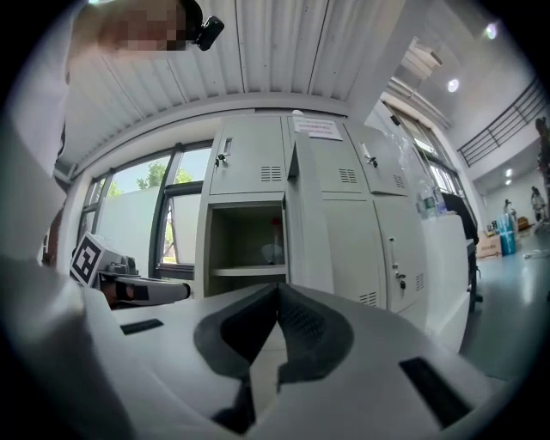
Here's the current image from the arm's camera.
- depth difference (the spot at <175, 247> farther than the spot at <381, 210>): 75.3 cm.
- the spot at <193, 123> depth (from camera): 110.6 cm.
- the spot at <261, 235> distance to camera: 70.9 cm.
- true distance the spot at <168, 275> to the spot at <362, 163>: 164.6 cm.
